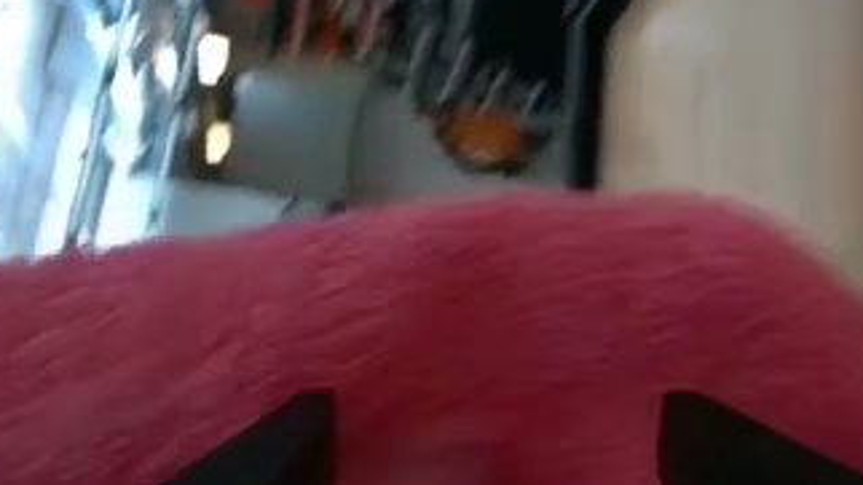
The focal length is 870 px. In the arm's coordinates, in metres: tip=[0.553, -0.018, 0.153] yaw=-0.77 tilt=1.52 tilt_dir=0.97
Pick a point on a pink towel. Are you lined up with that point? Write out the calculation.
Pink towel: at (459, 330)
Where the gripper would land if it went straight down: (516, 435)
Error right in the image ≈ 0.013 m (measured parallel to the ground, though from here the point appears left of the landing spot)
Error up in the image ≈ 0.001 m
Image right, in the arm's axes = (cos(yaw), sin(yaw)) = (cos(-0.77), sin(-0.77)) = (0.718, -0.696)
Image up, in the arm's axes = (-sin(yaw), cos(yaw)) = (0.696, 0.718)
Move = error right × image right + error up × image up = 0.013 × (0.718, -0.696) + 0.001 × (0.696, 0.718) = (0.010, -0.008) m
Target = tip + move = (0.553, -0.018) + (0.010, -0.008) = (0.563, -0.026) m
Distance to move = √(0.010² + (-0.008)²) = 0.013 m
Lined up (within 0.02 m)? 0.013 < 0.02, so yes
